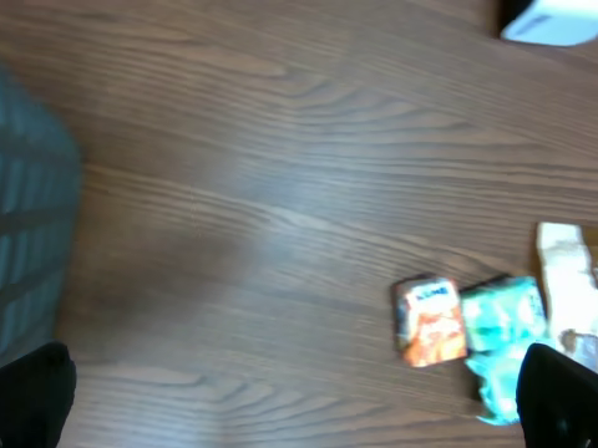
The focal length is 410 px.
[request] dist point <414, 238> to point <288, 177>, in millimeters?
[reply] 134
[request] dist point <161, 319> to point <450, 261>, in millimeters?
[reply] 275
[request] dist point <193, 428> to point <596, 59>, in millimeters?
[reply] 533
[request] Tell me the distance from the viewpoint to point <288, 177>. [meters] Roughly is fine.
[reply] 0.36
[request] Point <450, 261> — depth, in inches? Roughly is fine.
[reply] 16
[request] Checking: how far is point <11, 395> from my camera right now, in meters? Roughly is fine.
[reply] 0.07
